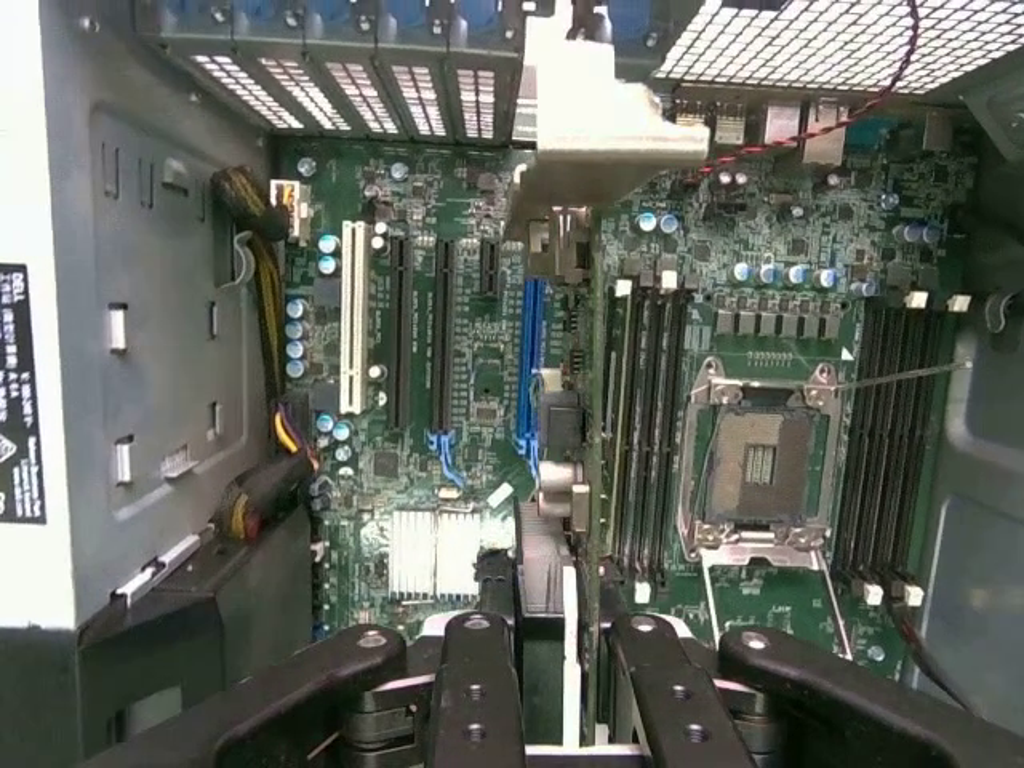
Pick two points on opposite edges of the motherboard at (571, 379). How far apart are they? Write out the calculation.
Actual size ≈ 31.6 cm
Edges: (288, 363), (942, 400)
Apparent size = √((942 − 288)² + (400 − 363)²) = 655 px
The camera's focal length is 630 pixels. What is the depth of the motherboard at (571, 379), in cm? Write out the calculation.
Distance from the camera = focal length × actual size / apparent size = 630 × 31.6 / 655 = 30.4 cm
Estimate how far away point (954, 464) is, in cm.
30.5
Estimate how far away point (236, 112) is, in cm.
24.3
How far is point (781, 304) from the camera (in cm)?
29.8
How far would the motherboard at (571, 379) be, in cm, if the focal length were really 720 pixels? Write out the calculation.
Distance from the camera = focal length × actual size / apparent size = 720 × 31.6 / 655 = 34.7 cm
